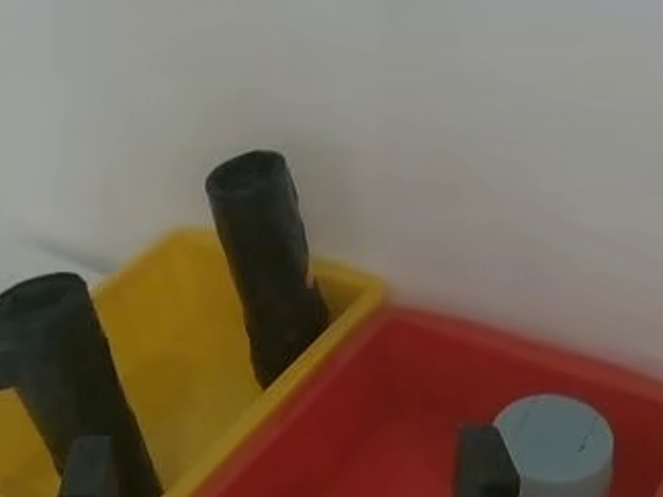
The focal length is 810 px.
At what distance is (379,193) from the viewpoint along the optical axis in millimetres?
456

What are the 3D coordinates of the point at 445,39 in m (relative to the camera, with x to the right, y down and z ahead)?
(0.051, -0.096, 0.384)

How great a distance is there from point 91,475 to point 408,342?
0.31 m

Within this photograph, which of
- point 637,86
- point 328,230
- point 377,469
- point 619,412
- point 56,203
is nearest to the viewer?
point 637,86

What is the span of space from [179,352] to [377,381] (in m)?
0.17

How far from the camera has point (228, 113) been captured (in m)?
0.49

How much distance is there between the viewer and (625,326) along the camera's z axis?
16.06 inches

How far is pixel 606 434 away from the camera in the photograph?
0.34 m

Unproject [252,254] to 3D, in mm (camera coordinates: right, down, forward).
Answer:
(-42, 4, 423)

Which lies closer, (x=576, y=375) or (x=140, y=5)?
(x=576, y=375)

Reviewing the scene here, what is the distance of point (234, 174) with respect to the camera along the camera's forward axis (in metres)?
0.43

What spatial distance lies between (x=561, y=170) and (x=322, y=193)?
0.15 m

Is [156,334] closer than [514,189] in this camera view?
No

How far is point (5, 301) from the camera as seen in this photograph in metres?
0.35

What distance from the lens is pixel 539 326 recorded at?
0.44 meters

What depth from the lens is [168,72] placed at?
499mm

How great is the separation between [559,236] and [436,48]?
109 millimetres

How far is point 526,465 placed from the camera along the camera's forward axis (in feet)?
1.08

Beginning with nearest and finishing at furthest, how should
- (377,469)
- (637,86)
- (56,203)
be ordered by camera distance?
(637,86), (377,469), (56,203)

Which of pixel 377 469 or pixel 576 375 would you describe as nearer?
pixel 576 375

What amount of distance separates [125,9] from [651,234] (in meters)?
0.32

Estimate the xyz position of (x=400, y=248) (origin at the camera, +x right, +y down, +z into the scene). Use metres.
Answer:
(0.038, 0.001, 0.467)

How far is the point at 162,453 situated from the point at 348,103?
235mm
